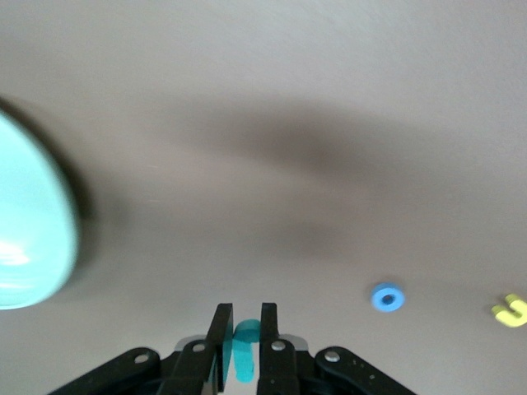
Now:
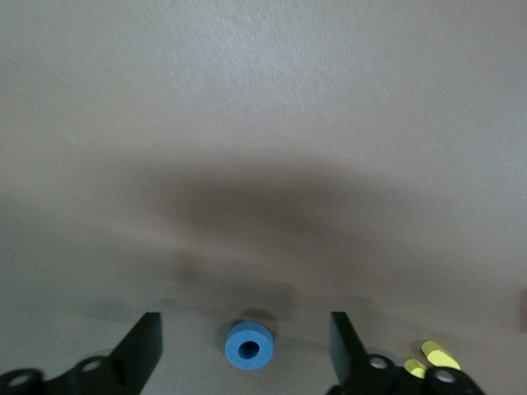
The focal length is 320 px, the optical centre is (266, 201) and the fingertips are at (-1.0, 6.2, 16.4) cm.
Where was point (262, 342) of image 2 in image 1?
[398, 295]
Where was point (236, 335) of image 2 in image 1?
[381, 291]
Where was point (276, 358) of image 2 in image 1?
[405, 304]
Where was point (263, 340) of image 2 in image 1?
[399, 294]
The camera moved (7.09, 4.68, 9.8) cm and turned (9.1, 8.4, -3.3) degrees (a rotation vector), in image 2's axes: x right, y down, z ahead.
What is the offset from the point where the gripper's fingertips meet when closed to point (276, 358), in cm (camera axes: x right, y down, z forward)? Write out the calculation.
In image 1: (405, 304)
Lens distortion: small
Corrected for the turn = (405, 304) rotated by (-9.1, -8.4, 3.3) degrees = (352, 363)
Shift in x = 352 − 276 = 76 px
Pixels from centre = 352 − 266 = 86 px
Depth = (focal length × move right − pixels from centre × move ahead) / shift = (320 × 7.09 − 86 × 9.8) / 76 = (2268.8 − 842.8) / 76 = 1426 / 76 = 18.8 cm
Right of the camera = (x − centre x) × depth / focal length = (276 − 266) × 18.8 / 320 = 0.6 cm
Down from the camera = (y − centre y) × depth / focal length = (358 − 201) × 18.8 / 320 = 9.2 cm
From the fingertips = (right, down, depth) − fingertips = (0.6, 9.2, 18.8) − (-1.0, 6.2, 16.4) = (1.6, 3.0, 2.4) cm
Would closing now pinch that exact spot? no
